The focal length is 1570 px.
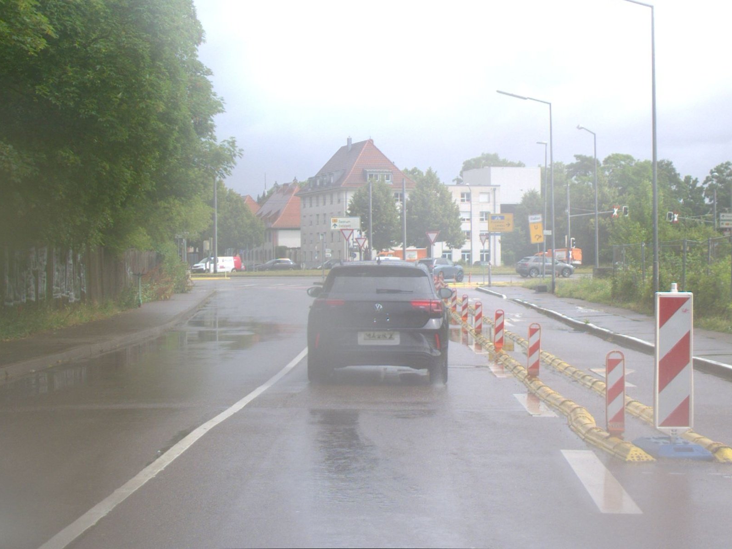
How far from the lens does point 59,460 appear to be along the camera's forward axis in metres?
11.9

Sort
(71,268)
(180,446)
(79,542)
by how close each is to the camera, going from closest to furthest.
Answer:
(79,542) < (180,446) < (71,268)

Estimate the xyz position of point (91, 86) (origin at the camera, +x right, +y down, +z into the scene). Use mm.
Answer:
(-4803, -3258, 27325)

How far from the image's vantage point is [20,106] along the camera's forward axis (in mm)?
29104

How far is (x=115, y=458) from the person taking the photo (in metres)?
12.0

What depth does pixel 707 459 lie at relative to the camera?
12.0 m

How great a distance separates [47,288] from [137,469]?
24.9 m

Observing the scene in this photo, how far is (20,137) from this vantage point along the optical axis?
28099mm

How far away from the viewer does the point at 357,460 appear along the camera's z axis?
18631 mm

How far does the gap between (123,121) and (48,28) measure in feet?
16.5

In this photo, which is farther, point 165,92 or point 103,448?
point 165,92

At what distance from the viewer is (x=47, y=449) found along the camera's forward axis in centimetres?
1274

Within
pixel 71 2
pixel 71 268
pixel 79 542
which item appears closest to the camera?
pixel 79 542

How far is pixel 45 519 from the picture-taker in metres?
9.16

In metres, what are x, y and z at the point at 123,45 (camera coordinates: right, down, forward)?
(-4.53, -4.24, 29.22)

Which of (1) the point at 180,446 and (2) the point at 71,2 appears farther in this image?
(2) the point at 71,2

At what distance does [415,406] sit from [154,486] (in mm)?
7973

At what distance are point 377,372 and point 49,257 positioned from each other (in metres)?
18.8

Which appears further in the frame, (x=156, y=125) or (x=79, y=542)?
(x=156, y=125)

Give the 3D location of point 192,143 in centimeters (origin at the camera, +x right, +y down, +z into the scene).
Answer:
(-381, -286, 3436)

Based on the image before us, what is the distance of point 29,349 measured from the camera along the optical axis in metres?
27.1

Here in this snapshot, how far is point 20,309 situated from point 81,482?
905 inches

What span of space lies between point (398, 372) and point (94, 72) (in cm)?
1279
